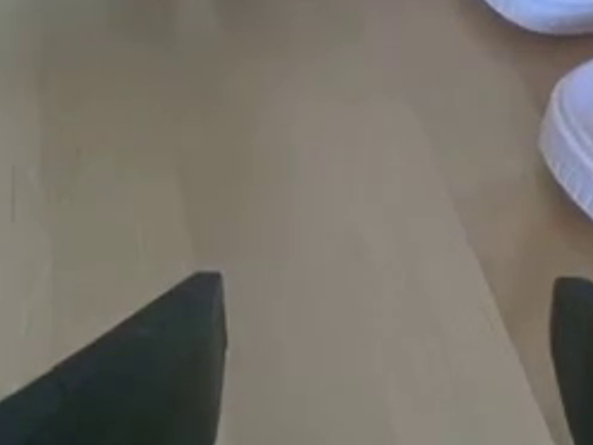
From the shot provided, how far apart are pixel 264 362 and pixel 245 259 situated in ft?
0.127

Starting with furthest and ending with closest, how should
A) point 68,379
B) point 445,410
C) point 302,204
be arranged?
point 302,204 > point 445,410 > point 68,379

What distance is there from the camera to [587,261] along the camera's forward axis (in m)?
0.271

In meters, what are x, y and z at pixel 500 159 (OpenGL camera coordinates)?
(0.079, 0.025, -0.296)

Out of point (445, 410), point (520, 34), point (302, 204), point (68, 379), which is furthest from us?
point (520, 34)

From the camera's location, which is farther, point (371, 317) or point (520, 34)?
point (520, 34)

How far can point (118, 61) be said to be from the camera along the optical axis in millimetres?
325

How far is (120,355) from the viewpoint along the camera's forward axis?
79 mm

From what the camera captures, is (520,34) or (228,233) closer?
(228,233)

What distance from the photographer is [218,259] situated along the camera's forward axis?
0.902 feet

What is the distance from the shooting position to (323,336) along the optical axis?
25.9 centimetres

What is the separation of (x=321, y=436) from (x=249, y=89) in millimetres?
144

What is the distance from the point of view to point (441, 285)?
0.879 feet

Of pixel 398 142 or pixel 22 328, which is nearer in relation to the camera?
pixel 22 328

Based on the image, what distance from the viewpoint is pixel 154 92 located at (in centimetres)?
31.6

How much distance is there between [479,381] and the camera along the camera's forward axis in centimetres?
25.0

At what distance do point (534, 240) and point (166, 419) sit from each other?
0.729 feet

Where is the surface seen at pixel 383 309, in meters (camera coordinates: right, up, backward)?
(0.030, -0.029, -0.264)

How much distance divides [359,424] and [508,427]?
46 millimetres

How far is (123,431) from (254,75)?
267mm

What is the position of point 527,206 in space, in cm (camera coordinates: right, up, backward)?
(8.5, 0.6, -28.4)

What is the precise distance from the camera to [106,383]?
72 millimetres

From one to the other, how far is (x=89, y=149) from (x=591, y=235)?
191 millimetres
